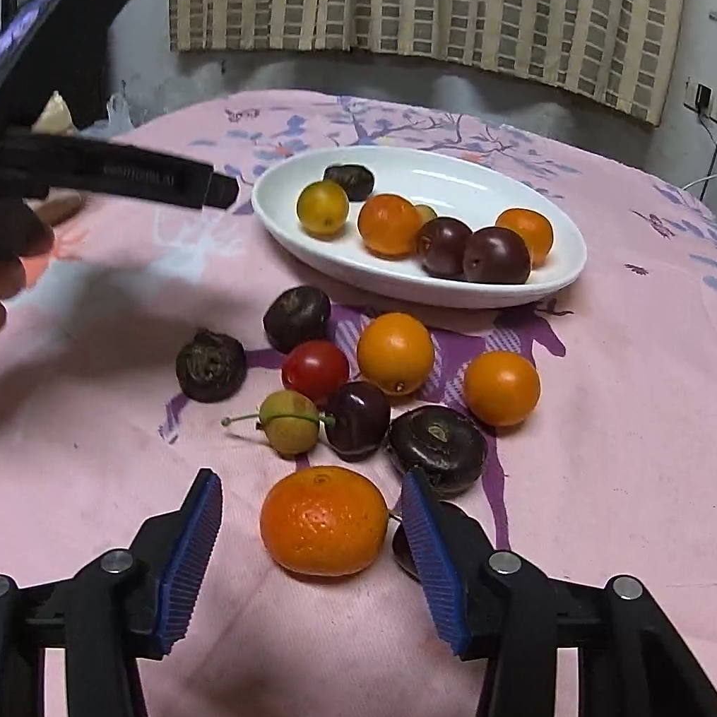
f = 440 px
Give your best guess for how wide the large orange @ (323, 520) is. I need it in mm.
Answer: about 42 mm
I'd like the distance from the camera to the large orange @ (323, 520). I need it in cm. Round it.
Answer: about 13 cm
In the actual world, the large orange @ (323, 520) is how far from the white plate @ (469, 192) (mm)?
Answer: about 345 mm
